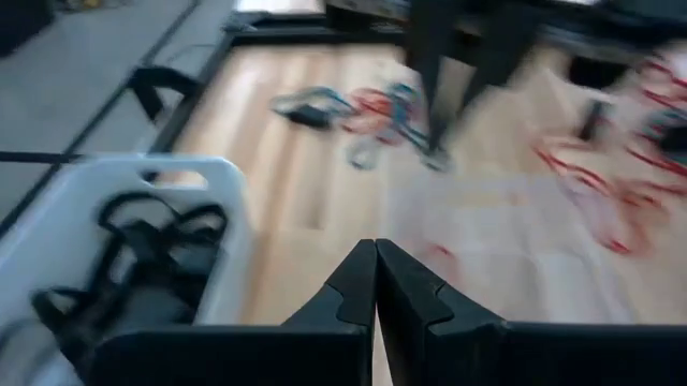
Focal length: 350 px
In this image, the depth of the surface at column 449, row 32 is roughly 0.171 metres.
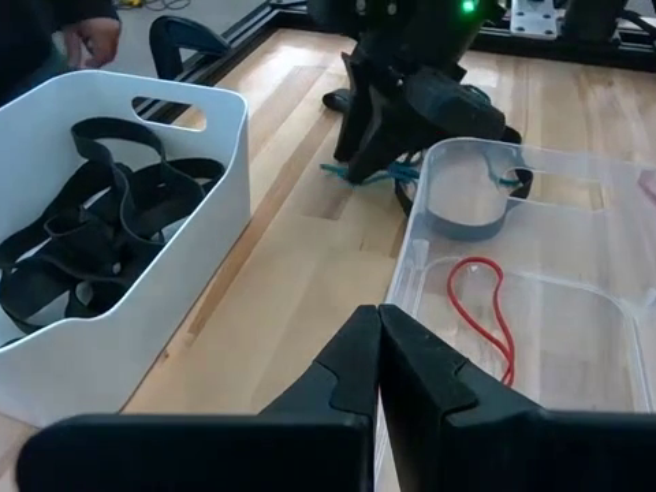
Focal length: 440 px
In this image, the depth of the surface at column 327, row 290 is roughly 0.263 metres.
